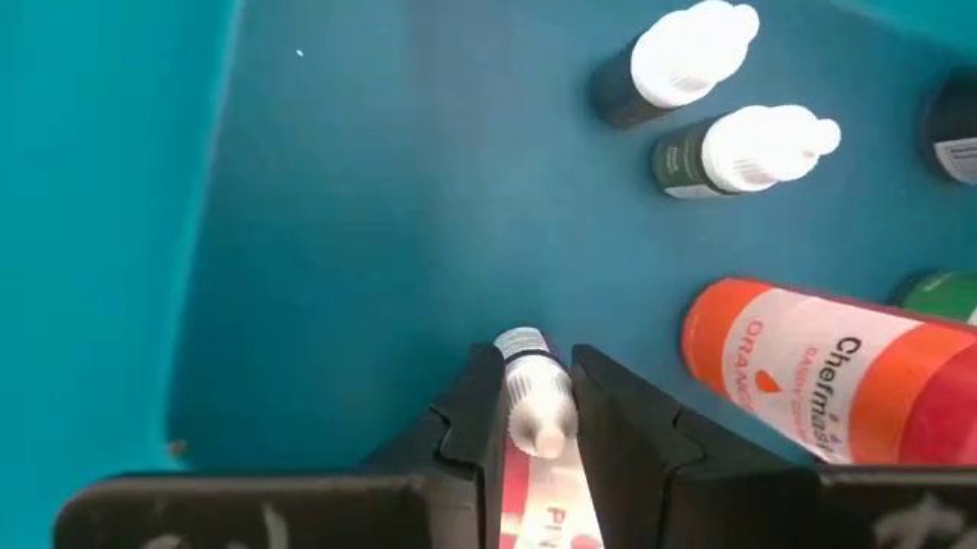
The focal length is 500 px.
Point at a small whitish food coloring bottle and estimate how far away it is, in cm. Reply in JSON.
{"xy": [730, 154], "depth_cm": 10.2}
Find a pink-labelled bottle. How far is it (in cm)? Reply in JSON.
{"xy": [849, 371], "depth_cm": 9.2}
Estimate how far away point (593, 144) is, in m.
0.13
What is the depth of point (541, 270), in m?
0.13
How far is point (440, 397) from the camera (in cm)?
7.9
